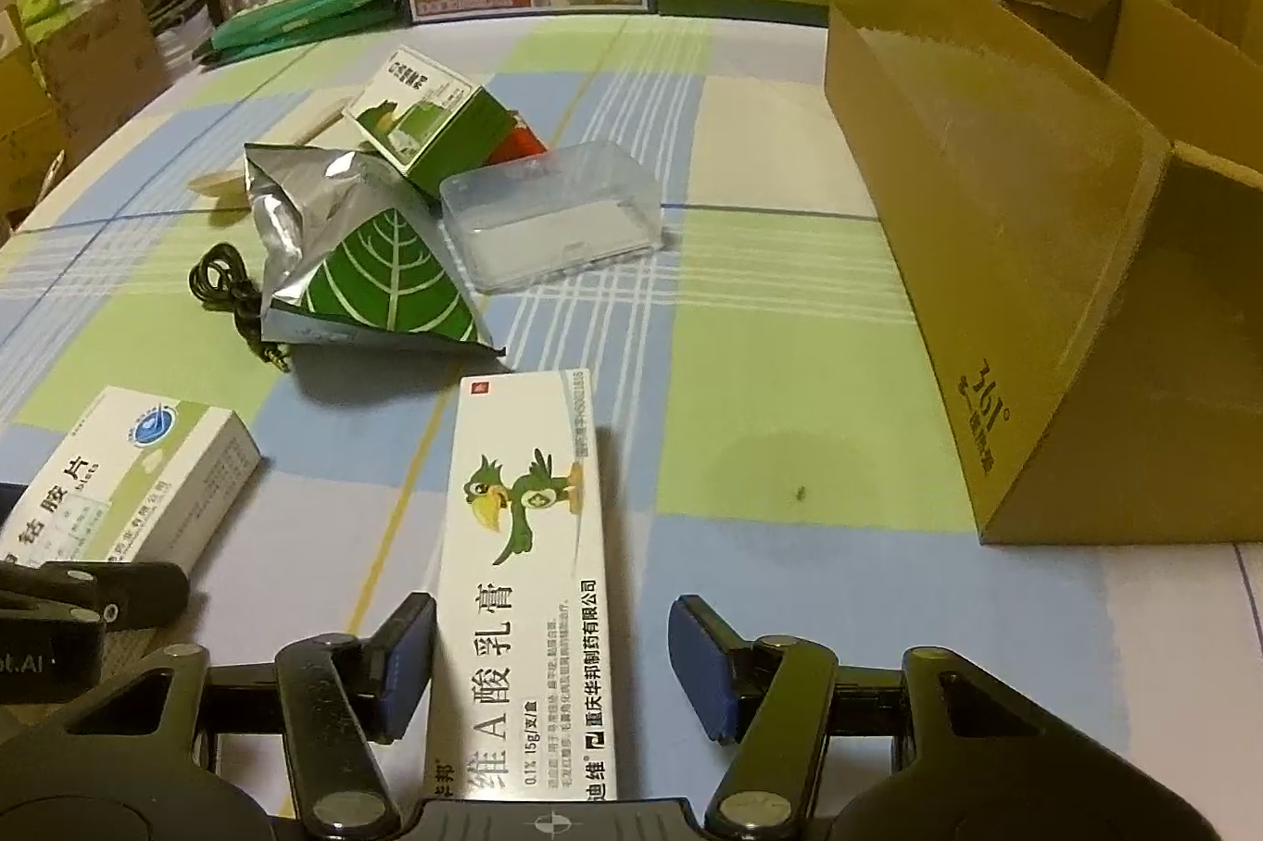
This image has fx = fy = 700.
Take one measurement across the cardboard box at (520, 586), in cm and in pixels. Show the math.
Physical size ≈ 3.4 cm
Edges: (439, 587), (605, 585)
Apparent size = √((605 - 439)² + (587 - 585)²) = 166 px
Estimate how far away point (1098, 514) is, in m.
0.16
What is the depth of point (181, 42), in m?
1.18
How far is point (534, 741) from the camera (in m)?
0.12
